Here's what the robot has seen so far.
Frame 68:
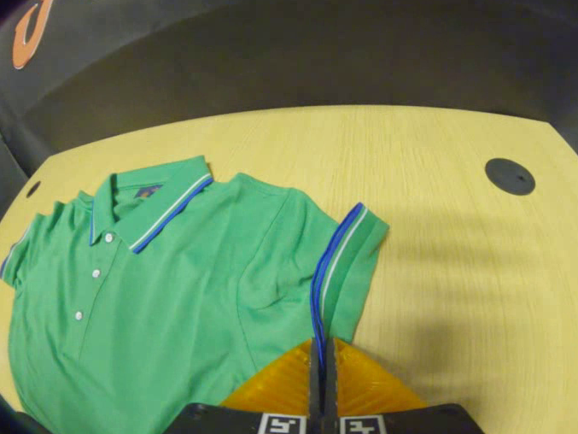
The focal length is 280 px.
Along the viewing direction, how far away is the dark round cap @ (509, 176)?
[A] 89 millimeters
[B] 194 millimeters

[B]

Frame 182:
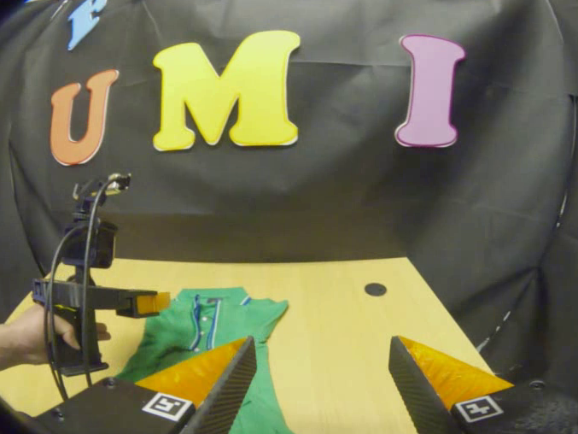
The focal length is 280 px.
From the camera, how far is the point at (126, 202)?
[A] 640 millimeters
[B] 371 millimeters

[A]

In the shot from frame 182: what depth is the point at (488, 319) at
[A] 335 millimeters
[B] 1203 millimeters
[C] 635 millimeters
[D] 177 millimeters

[C]

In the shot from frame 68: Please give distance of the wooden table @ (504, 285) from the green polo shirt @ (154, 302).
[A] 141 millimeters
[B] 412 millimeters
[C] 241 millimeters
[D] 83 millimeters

[C]

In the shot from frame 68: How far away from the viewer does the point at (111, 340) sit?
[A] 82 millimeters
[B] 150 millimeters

[B]

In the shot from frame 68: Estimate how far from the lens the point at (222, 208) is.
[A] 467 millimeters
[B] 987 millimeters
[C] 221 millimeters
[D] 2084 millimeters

[C]

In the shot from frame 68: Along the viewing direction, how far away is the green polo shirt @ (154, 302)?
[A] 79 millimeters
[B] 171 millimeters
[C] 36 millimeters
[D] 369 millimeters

[B]

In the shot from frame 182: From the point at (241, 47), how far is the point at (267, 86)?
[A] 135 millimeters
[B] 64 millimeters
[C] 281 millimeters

[A]

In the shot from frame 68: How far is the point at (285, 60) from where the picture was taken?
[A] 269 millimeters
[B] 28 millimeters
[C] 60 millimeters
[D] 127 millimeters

[A]

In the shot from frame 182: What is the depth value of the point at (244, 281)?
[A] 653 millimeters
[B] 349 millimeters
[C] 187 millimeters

[A]

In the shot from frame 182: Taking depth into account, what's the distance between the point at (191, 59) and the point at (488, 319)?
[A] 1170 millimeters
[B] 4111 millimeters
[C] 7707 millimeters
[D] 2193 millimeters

[A]

